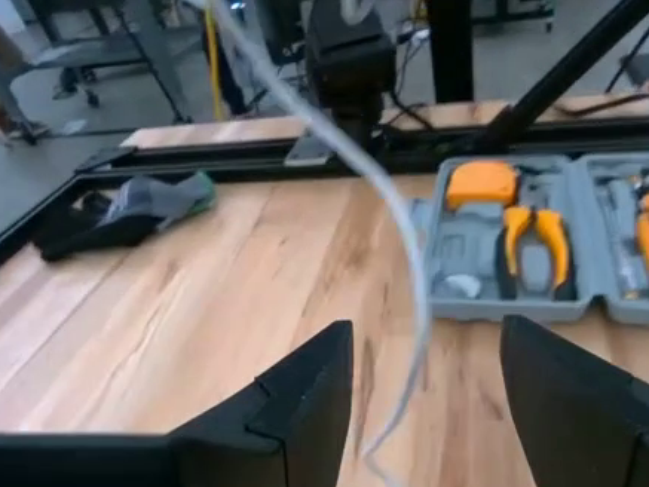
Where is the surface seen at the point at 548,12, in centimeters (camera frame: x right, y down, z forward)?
(146.0, -151.1, 300.1)

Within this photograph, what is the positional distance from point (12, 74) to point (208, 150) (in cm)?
298.3

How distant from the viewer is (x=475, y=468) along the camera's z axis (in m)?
0.255

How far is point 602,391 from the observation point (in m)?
0.063

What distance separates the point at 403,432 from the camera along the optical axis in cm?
28.4

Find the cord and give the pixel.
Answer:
(415,256)

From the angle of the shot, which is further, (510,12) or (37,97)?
(37,97)

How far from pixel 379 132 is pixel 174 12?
10.425ft

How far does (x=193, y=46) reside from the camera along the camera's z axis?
2.877 meters

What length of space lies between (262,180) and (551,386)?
20.52 inches

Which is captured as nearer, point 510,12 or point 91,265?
point 91,265

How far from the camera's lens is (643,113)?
0.503m

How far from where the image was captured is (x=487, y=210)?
406 mm

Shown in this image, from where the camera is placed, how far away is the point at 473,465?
0.256 m

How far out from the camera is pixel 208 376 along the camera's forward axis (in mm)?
358

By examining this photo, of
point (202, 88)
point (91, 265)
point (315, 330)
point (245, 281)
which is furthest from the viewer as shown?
point (202, 88)

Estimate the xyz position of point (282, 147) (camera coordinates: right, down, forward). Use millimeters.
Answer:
(-49, -116, 603)

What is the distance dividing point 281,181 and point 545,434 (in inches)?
19.99
